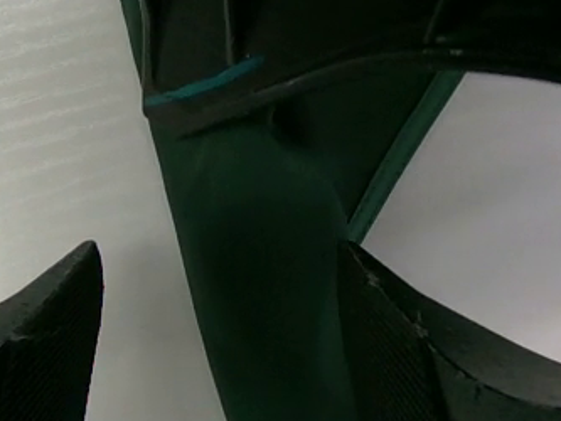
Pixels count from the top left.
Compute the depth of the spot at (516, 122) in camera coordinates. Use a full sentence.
Relative to the camera, the spot at (516, 122) sits at a depth of 209 mm.
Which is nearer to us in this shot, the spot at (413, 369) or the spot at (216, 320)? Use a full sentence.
Of the spot at (413, 369) and the spot at (216, 320), the shallower in depth is the spot at (413, 369).
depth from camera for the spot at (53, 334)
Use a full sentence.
The spot at (53, 334) sits 104 mm from the camera.
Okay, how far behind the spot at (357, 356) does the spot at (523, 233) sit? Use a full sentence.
The distance from the camera to the spot at (523, 233) minus the distance to the spot at (357, 356) comes out to 88 mm.
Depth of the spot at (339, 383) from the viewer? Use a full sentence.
The range from the camera to the spot at (339, 383) is 178 mm.
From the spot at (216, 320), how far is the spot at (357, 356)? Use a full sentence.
The segment joining the spot at (216, 320) and the spot at (357, 356) has a length of 57 mm.
